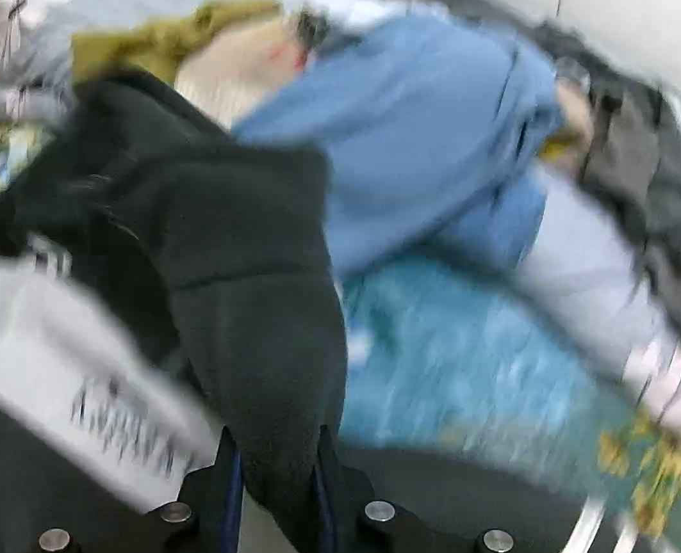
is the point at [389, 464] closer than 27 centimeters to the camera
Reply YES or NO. YES
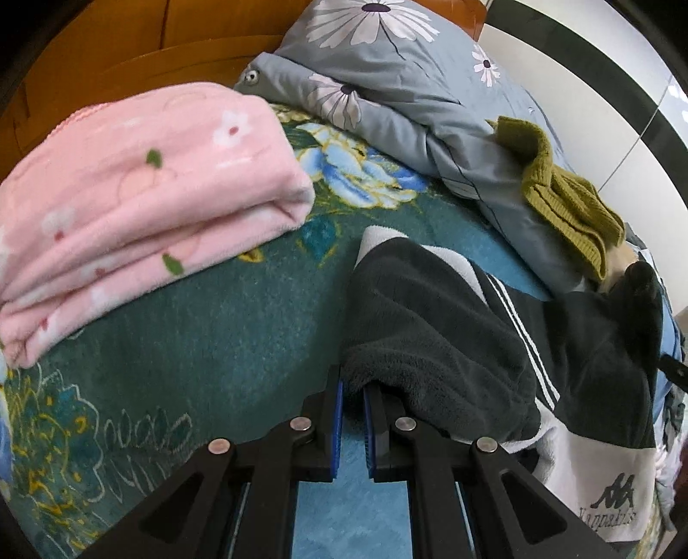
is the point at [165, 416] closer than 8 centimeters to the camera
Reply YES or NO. NO
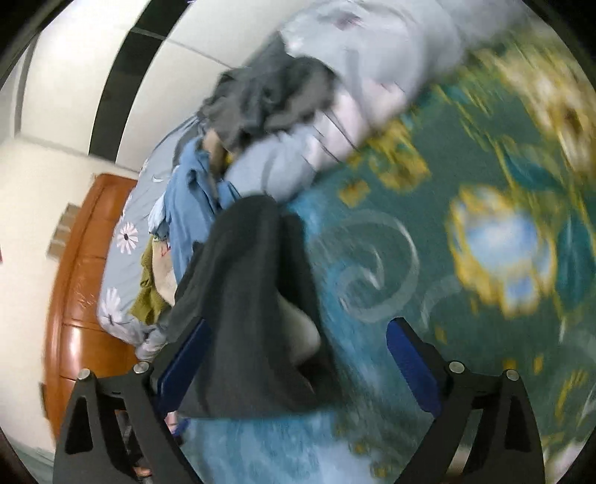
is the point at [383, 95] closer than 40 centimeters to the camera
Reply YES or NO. YES
